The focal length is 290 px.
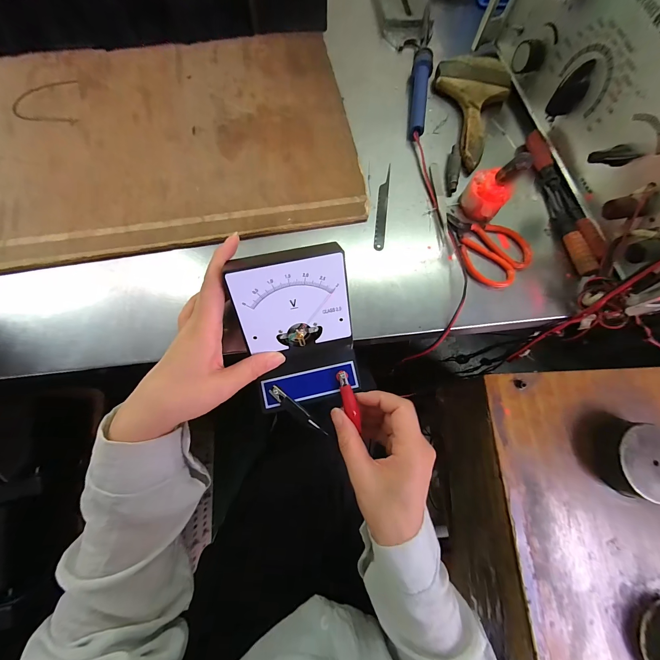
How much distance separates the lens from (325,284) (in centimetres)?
24.0

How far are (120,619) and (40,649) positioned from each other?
55mm

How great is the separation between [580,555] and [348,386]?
0.391m

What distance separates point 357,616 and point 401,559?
148mm

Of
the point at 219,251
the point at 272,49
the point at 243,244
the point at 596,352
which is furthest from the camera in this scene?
the point at 596,352

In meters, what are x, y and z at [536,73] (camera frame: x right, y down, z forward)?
(0.269, -0.333, 0.378)

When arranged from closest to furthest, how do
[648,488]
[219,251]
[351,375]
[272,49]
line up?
[219,251], [351,375], [648,488], [272,49]

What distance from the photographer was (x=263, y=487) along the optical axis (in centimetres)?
42.8

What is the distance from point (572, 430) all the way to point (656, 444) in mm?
82

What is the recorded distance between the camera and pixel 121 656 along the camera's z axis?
0.220 metres

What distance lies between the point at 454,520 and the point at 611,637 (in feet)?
0.696

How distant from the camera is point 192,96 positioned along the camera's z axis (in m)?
0.374

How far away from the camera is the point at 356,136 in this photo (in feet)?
1.249

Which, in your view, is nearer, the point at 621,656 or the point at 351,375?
the point at 351,375

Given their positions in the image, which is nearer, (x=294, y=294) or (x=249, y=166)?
(x=294, y=294)

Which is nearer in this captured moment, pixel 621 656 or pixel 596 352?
pixel 621 656

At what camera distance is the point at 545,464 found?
0.388m

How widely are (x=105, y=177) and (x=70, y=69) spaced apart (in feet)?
0.609

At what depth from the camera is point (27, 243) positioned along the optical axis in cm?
31.1

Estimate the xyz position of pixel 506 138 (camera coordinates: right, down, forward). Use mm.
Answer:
(242, -262, 399)

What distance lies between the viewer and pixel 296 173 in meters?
0.347

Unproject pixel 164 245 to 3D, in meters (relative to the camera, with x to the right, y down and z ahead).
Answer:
(-0.179, -0.092, 0.315)

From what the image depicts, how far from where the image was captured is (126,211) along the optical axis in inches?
12.84
